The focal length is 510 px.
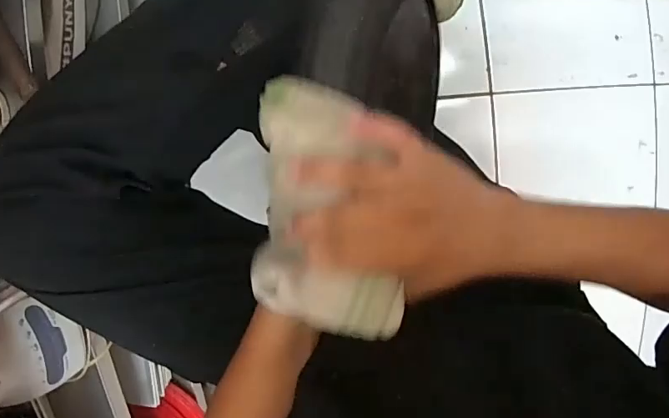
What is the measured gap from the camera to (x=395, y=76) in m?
0.33

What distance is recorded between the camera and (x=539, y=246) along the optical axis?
0.32 meters

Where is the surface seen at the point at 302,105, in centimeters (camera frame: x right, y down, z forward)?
(-2.0, -6.6, 32.5)

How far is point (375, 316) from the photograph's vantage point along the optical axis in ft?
1.03

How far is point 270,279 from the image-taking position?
0.32 m

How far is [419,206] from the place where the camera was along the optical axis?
0.31m

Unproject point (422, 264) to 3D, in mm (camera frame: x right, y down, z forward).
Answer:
(55, 35, 316)

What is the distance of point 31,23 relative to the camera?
0.54 meters

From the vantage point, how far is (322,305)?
1.036 ft

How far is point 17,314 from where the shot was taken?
20.47 inches

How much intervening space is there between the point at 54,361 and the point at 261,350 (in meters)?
0.35

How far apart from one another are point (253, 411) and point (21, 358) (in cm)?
33.8

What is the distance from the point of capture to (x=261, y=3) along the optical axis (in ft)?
1.37

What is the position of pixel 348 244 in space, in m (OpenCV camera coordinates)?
(0.008, 0.022, 0.314)
